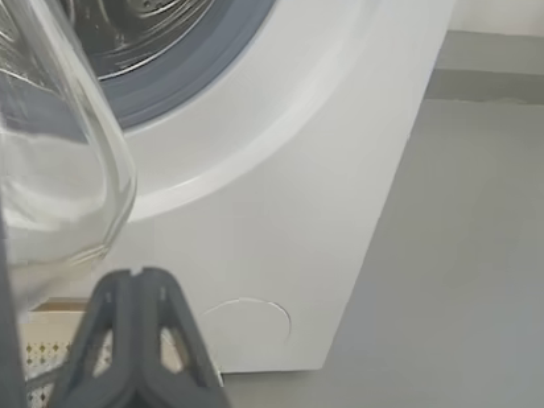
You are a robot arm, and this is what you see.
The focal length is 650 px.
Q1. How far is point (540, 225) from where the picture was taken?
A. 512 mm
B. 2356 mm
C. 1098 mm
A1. C.

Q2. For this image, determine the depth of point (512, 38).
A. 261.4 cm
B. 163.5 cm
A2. B.

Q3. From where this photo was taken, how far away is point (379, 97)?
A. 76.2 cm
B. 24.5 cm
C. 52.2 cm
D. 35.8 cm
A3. C.

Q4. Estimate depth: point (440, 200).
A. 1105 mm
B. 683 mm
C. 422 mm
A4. A.

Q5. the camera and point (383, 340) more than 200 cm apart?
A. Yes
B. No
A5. B.

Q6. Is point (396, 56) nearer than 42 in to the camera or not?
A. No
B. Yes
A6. B.

